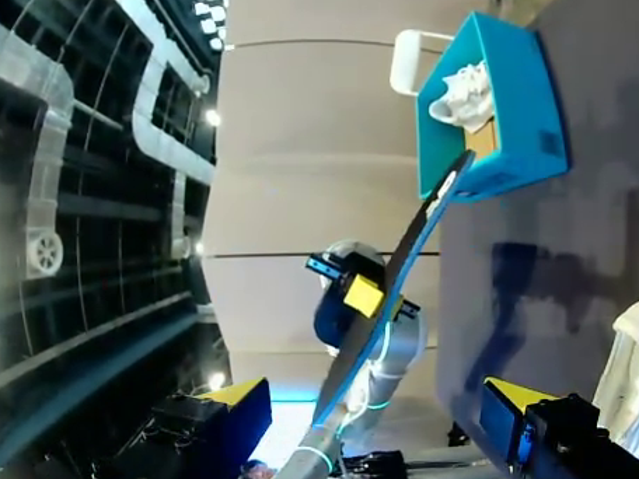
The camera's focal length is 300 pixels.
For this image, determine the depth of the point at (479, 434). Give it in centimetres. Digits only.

54.8

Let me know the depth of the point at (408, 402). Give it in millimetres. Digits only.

1896

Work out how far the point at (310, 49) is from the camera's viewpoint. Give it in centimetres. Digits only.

165.9

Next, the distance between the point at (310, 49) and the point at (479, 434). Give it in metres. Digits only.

2.135

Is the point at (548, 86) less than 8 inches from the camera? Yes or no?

No.

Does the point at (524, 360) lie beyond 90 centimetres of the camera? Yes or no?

No.

